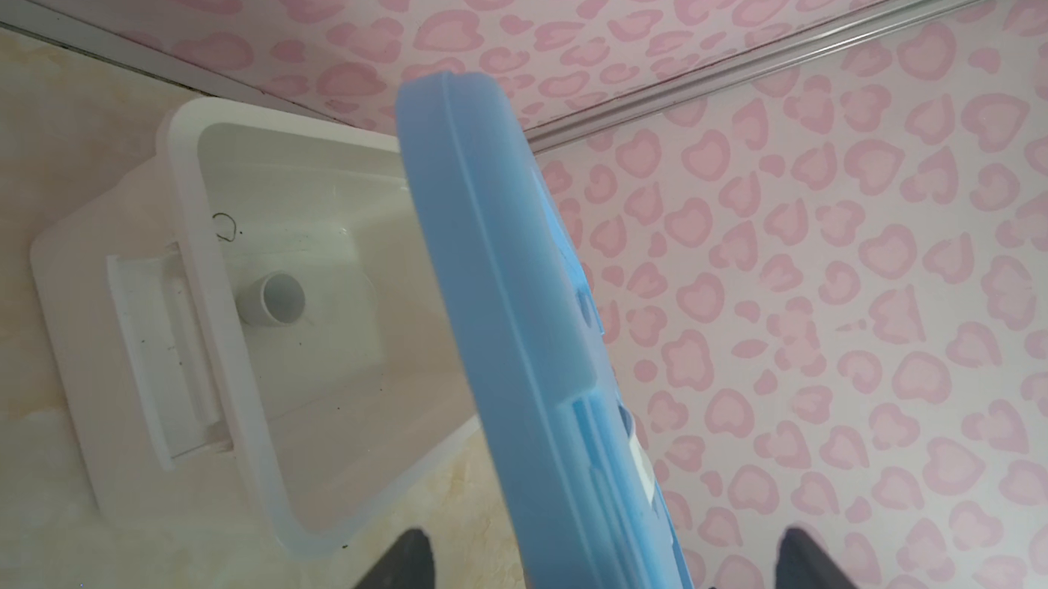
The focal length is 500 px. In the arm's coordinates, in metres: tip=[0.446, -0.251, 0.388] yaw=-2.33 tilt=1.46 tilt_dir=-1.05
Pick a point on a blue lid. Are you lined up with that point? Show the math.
Blue lid: at (601, 556)
Going straight down, the gripper lands: left of the image
Offset right in the image ≈ -0.016 m, ignoring height (the point only appears right of the landing spot because of the viewpoint)
Offset up in the image ≈ -0.005 m
Image right, in the arm's axes = (cos(yaw), sin(yaw)) = (cos(-2.33), sin(-2.33)) = (-0.688, -0.725)
Image up, in the arm's axes = (-sin(yaw), cos(yaw)) = (0.725, -0.688)
Move = offset right × image right + offset up × image up = -0.016 × (-0.688, -0.725) + (-0.005) × (0.725, -0.688) = (0.007, 0.015) m
New position = tip + move = (0.446, -0.251) + (0.007, 0.015) = (0.453, -0.236) m
Length of the move = √(0.007² + 0.015²) = 0.017 m
Lined up (within 0.02 m)? 0.017 < 0.02, so yes
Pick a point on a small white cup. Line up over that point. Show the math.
Small white cup: at (272, 300)
Going straight down, the gripper lands: left of the image
Offset right in the image ≈ 0.107 m
Offset up in the image ≈ 0.262 m
Image right, in the arm's axes = (cos(yaw), sin(yaw)) = (cos(-2.33), sin(-2.33)) = (-0.688, -0.725)
Image up, in the arm's axes = (-sin(yaw), cos(yaw)) = (0.725, -0.688)
Move = offset right × image right + offset up × image up = 0.107 × (-0.688, -0.725) + 0.262 × (0.725, -0.688) = (0.116, -0.258) m
New position = tip + move = (0.446, -0.251) + (0.116, -0.258) = (0.562, -0.509) m
Length of the move = √(0.116² + (-0.258)²) = 0.283 m
Lined up to begin with (within 0.02 m)? 0.283 ≥ 0.02, so no
